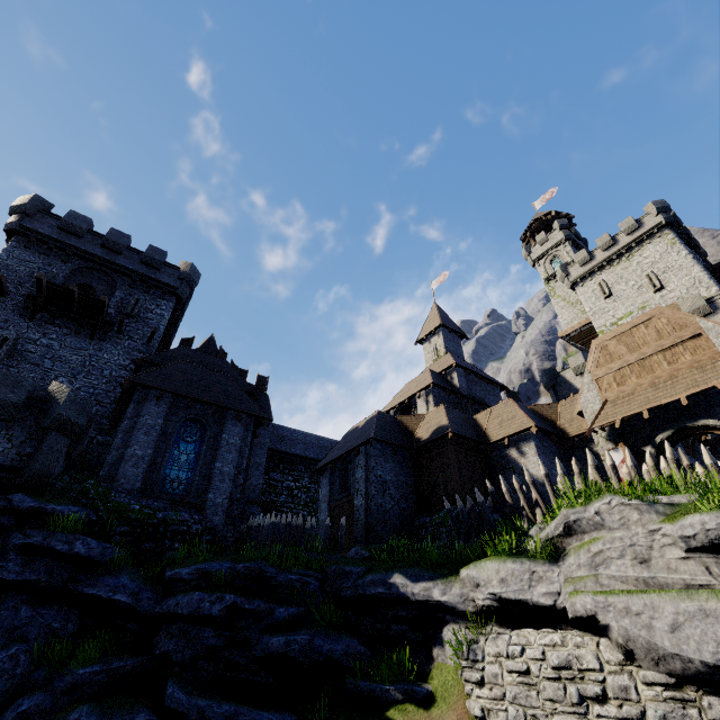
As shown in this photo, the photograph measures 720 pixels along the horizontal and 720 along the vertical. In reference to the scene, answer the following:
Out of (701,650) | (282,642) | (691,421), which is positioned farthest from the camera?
(691,421)

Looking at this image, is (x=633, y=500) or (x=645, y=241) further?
(x=645, y=241)

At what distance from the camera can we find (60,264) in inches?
939

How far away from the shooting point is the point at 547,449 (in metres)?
19.2

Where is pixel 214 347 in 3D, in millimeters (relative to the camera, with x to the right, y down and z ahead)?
(-15758, -1399, 38938)

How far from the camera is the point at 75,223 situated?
24.9 meters

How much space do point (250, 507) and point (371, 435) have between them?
988cm

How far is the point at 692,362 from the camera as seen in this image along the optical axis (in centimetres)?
1437

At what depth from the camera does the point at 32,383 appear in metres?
14.5

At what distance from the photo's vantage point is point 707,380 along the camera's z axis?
1332cm

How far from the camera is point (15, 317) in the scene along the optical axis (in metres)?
20.9

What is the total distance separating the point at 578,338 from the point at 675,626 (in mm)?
42711

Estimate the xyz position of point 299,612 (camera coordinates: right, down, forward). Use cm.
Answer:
(-190, 796, 1135)

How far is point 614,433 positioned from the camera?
15.8 m

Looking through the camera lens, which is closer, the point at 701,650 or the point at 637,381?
the point at 701,650

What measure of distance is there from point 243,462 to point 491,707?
1407cm

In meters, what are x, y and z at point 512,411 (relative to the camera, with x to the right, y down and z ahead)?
(9.08, 3.05, 21.45)

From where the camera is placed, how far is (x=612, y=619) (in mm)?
6984

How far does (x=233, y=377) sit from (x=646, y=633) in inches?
901

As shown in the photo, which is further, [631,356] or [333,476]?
[333,476]

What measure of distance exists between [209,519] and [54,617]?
5719mm

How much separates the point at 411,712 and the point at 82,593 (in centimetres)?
1095

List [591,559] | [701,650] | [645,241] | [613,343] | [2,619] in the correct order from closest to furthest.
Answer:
1. [701,650]
2. [591,559]
3. [2,619]
4. [613,343]
5. [645,241]
